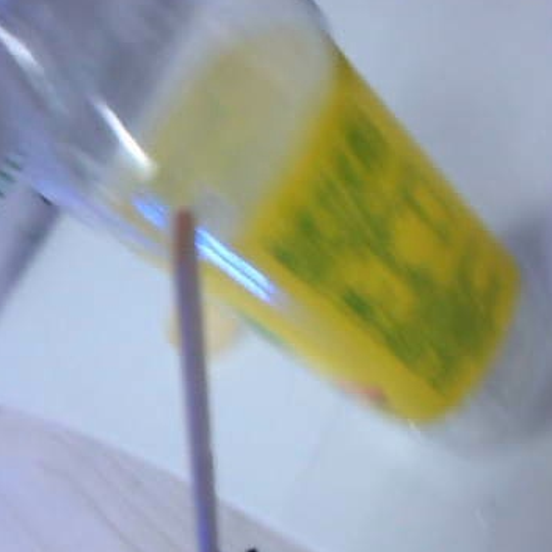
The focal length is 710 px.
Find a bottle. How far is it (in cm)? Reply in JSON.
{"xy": [174, 76], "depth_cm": 12.7}
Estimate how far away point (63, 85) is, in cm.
12.8
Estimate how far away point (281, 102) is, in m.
0.134
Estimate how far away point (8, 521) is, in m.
0.445
